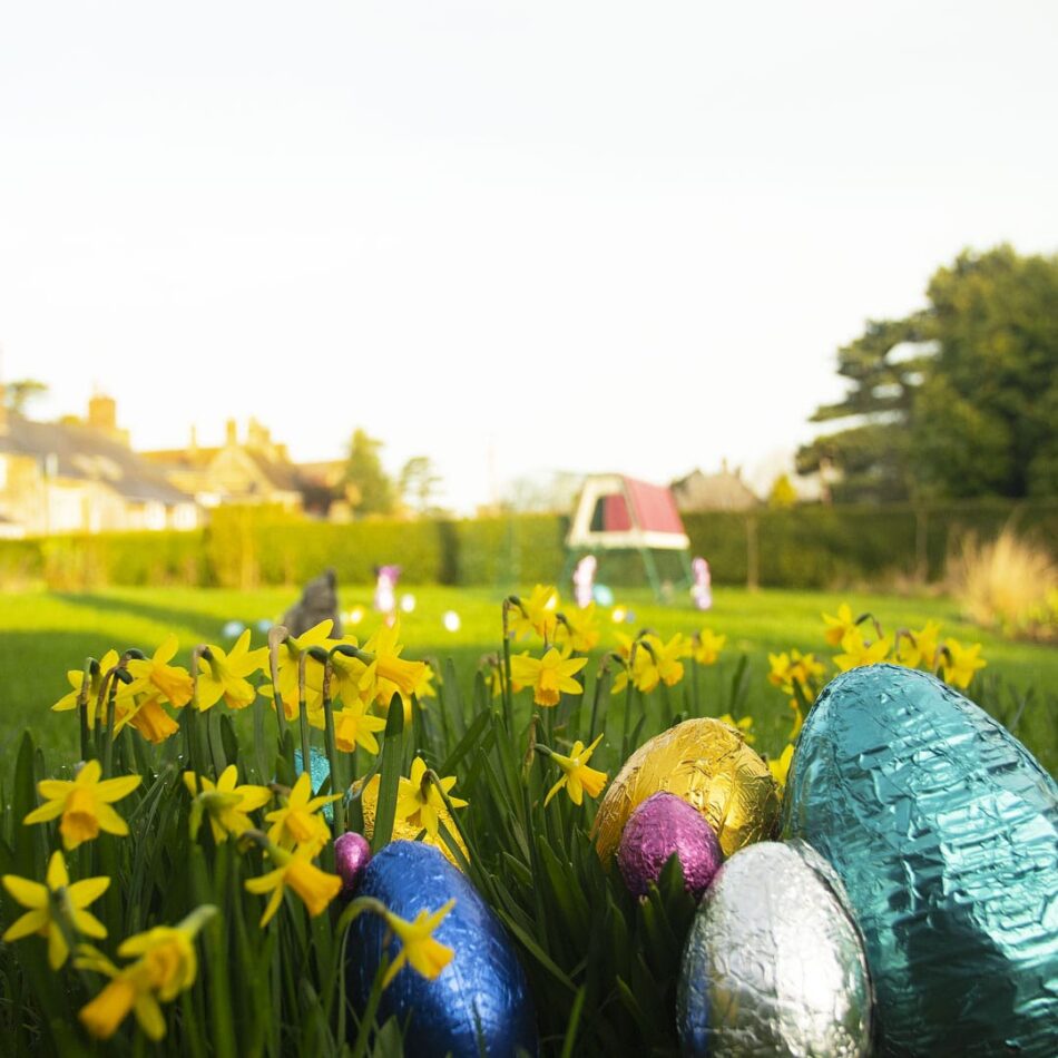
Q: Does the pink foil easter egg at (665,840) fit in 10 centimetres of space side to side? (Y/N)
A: Y
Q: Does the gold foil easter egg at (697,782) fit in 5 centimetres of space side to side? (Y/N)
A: N
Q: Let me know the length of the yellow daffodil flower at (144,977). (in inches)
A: approximately 2.5 inches
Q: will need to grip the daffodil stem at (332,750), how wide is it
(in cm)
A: approximately 0.4 centimetres
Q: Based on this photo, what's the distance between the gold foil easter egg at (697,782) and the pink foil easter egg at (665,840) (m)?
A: approximately 0.077 metres
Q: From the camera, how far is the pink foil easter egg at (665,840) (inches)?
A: approximately 29.4 inches
